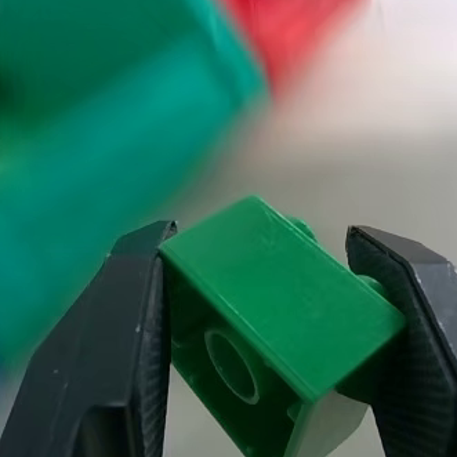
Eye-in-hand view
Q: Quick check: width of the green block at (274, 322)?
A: roughly 40 mm
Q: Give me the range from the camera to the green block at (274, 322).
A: roughly 74 mm
